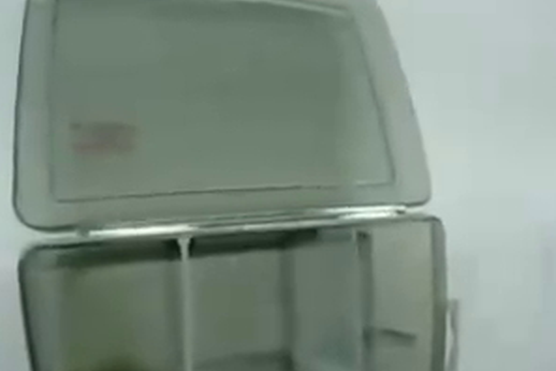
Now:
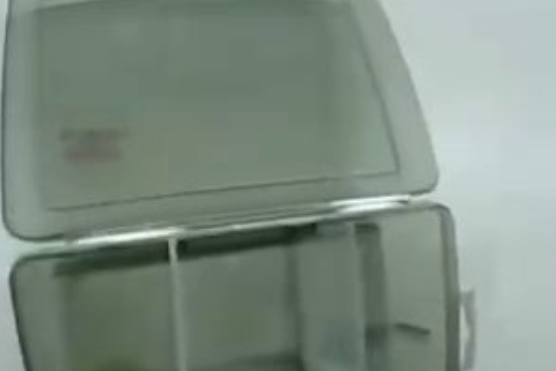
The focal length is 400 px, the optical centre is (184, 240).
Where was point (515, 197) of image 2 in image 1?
[500, 213]
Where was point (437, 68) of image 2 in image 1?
[433, 86]
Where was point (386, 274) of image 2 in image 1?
[376, 280]
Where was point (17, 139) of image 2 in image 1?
[31, 128]
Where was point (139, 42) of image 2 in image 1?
[154, 41]
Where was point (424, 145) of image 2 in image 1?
[420, 159]
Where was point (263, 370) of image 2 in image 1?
[256, 368]
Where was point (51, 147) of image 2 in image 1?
[64, 138]
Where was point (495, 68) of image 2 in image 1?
[487, 89]
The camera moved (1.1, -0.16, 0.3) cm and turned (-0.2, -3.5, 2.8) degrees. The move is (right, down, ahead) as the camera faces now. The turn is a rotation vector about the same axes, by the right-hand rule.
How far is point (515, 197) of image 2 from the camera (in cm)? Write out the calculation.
Same point in image 1: (500, 213)
Lens distortion: too large to triangulate
Estimated depth ≈ 19.3 cm
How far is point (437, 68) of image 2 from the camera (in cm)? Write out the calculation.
Same point in image 1: (433, 86)
Lens distortion: too large to triangulate
Estimated depth ≈ 18.6 cm
